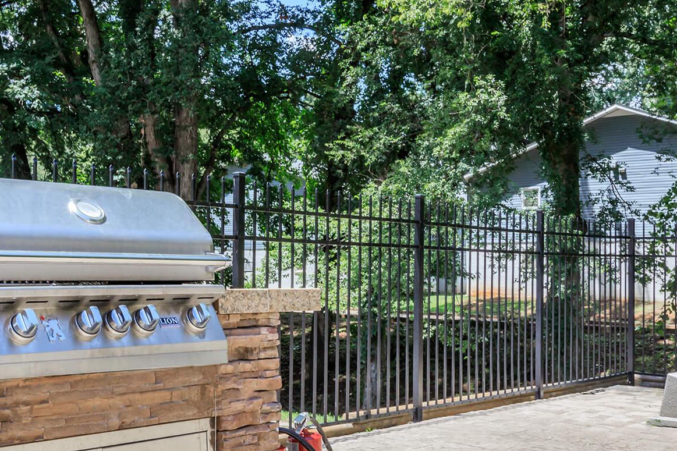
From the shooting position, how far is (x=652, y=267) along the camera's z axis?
1326 centimetres

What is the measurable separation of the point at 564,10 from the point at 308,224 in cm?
684

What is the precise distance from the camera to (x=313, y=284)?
11025mm

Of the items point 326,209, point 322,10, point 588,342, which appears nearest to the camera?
point 326,209

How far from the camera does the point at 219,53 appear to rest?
15788 millimetres

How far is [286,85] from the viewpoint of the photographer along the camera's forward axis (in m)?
18.2

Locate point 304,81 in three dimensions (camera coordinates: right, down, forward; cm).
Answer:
(-73, -295, 1837)

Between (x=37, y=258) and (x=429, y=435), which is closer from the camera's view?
(x=37, y=258)

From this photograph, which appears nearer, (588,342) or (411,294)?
(411,294)

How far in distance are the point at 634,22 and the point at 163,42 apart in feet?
26.7

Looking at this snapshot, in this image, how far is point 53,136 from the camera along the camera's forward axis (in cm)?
1589

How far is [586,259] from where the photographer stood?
40.1 ft

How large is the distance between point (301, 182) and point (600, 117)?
520 inches

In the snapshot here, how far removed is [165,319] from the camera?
3.50 meters

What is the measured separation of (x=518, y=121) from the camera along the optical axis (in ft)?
47.4

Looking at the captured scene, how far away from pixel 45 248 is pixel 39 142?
46.9 ft

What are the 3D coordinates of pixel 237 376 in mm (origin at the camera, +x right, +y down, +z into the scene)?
(-466, 699, 3980)

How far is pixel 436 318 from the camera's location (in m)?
9.68

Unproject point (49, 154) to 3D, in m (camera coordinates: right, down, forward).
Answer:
(-5.65, -1.38, 17.00)

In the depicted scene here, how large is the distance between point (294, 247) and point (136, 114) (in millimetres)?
8357

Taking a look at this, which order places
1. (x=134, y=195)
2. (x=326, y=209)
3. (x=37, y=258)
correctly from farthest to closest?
(x=326, y=209), (x=134, y=195), (x=37, y=258)

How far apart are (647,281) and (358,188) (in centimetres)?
616

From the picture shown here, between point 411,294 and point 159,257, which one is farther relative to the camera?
point 411,294
